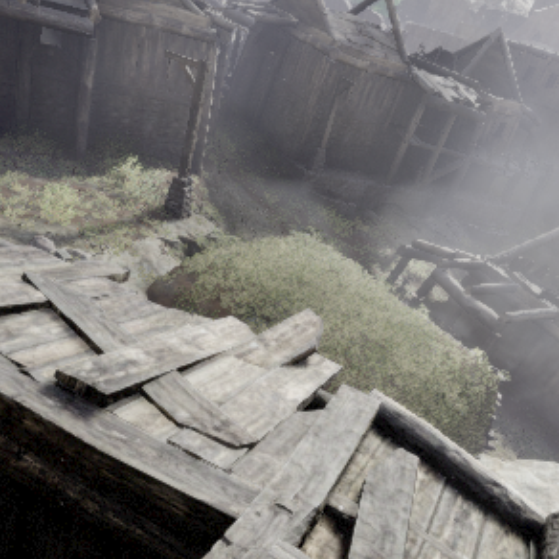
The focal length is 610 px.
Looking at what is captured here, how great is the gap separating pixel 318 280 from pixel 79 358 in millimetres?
13339

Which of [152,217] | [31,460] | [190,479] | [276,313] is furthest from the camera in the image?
[152,217]

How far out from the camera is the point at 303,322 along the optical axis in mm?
6964

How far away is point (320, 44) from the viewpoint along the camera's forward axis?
34350 millimetres

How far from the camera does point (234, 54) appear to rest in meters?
43.6

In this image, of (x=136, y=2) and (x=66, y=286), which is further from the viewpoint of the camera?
(x=136, y=2)

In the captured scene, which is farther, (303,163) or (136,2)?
(303,163)

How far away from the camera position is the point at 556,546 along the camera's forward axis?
4.62 metres

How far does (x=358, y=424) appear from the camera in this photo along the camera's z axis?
16.4ft

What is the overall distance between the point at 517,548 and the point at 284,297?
12.3 metres

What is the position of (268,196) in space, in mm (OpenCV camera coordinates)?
(-579, -3929, 31897)

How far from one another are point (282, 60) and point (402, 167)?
9347 mm

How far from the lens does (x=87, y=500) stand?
163 inches

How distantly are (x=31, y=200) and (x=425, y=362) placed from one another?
1256 centimetres

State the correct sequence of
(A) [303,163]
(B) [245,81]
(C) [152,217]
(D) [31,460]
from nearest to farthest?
1. (D) [31,460]
2. (C) [152,217]
3. (A) [303,163]
4. (B) [245,81]

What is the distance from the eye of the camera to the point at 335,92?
32.9 meters

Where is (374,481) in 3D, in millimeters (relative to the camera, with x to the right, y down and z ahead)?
(711, 1527, 4437)

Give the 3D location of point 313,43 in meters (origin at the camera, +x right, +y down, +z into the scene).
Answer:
(1.69, -12.06, 34.97)

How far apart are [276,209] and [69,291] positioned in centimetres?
2550

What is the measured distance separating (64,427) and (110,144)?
22.4 metres

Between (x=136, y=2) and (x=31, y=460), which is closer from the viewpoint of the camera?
(x=31, y=460)

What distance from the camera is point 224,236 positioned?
21056 mm

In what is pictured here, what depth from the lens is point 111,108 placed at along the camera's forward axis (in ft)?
83.5
